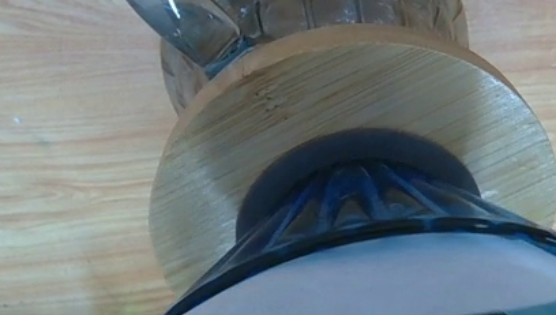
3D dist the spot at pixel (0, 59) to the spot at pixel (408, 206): 19 cm
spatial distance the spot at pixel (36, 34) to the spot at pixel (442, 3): 15 cm
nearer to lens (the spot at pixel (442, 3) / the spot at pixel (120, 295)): the spot at pixel (442, 3)
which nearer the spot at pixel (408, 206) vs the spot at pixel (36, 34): the spot at pixel (408, 206)
